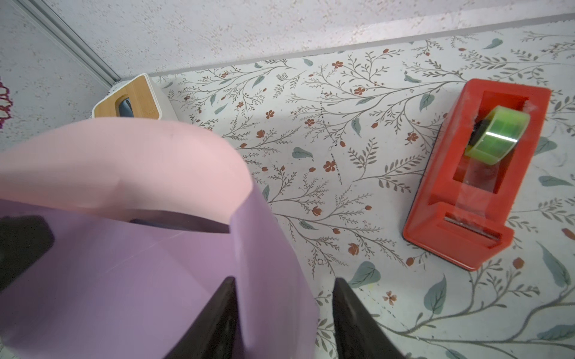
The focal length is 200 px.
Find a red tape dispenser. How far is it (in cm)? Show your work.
Pixel: (488, 137)
Opposite edges: (448, 260), (513, 84)
Apparent size = √((513 − 448)² + (260 − 84)²) = 188 px
Actual size ≈ 15.9 cm
Distance = focal length × actual size / apparent size = 200 × 15.9 / 188 = 16.9 cm
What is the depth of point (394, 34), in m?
0.37
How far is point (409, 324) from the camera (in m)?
0.18
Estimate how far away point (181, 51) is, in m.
0.50
